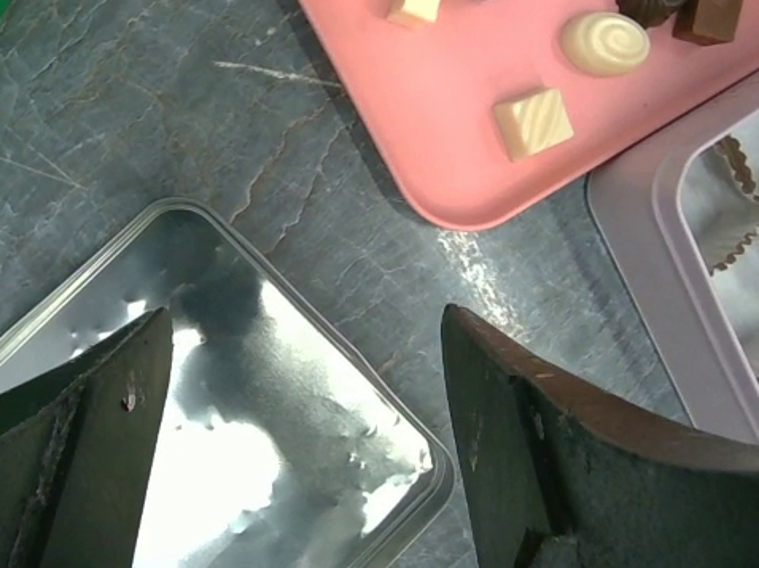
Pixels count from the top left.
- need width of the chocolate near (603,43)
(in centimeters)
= 3.7
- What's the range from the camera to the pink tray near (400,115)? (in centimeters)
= 26.6
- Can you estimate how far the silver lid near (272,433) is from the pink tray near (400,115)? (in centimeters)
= 14.8
